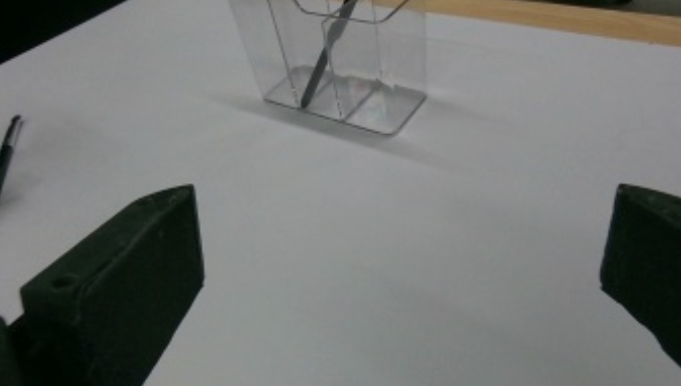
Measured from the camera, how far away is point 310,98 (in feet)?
1.06

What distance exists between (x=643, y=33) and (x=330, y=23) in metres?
0.30

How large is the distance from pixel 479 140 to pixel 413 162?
49mm

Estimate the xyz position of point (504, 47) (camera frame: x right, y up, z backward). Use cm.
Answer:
(14.0, 12.4, -36.2)

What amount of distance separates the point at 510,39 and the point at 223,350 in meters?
0.33

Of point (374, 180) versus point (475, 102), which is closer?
point (374, 180)

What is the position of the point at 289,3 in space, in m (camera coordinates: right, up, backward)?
(-0.031, 0.119, -0.270)

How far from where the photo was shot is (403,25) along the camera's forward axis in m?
0.26

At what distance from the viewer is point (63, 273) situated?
63 mm

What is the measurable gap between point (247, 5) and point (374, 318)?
0.719ft

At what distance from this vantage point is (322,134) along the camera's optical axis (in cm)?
32.1

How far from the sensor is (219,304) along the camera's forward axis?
0.24m

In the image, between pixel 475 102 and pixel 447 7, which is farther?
pixel 447 7

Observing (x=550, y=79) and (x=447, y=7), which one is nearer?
(x=550, y=79)

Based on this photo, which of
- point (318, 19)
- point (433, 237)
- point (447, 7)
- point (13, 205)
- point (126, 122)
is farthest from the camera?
point (447, 7)

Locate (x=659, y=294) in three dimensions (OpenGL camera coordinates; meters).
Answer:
(0.058, -0.019, -0.078)

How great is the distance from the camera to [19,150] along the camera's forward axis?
0.37 m

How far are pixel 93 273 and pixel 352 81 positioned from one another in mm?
242

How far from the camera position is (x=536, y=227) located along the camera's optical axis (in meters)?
0.23

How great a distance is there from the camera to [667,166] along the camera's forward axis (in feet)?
0.81

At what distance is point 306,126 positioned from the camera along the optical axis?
331mm

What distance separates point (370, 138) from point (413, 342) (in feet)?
0.50

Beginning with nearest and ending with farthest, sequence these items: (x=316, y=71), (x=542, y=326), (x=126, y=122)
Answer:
(x=542, y=326)
(x=316, y=71)
(x=126, y=122)
